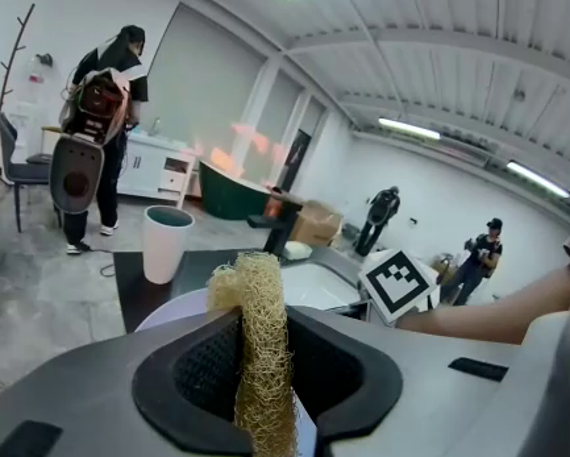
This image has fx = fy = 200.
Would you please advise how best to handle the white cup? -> Grasp it gently around its sides and keep it upright, in case there is anything inside.
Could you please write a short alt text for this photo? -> A gripper holds a tan, fibrous scrubber above a table in a bright white room with several people in the background.
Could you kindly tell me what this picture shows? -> It is a wide-angle view from a gripper in a white room, with a fibrous tan object between its dark jaws, a white cup and a black-and-white square marker nearby, and a dark green tub, a cardboard box and people in dark clothes further back.
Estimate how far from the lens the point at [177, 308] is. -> 0.25 metres
